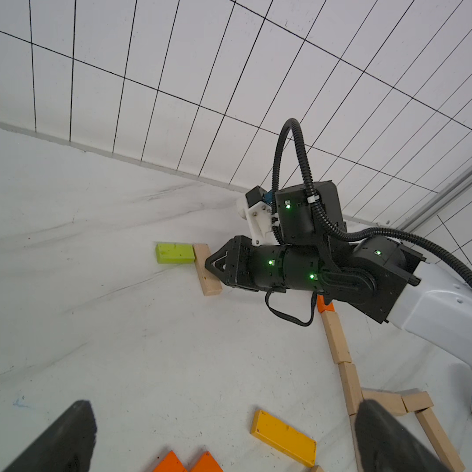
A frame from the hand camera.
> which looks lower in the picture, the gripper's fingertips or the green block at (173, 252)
The gripper's fingertips
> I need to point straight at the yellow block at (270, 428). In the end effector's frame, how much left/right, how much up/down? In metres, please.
0.067m to the right and 0.285m down
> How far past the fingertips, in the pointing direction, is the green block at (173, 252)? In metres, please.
Approx. 0.359m
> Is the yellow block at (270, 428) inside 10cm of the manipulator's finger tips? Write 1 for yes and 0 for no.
0
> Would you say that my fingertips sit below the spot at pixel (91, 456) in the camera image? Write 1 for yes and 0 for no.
0
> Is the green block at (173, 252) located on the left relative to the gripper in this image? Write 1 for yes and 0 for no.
1
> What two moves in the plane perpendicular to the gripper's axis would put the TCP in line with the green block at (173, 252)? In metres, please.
0.072m to the left and 0.137m down
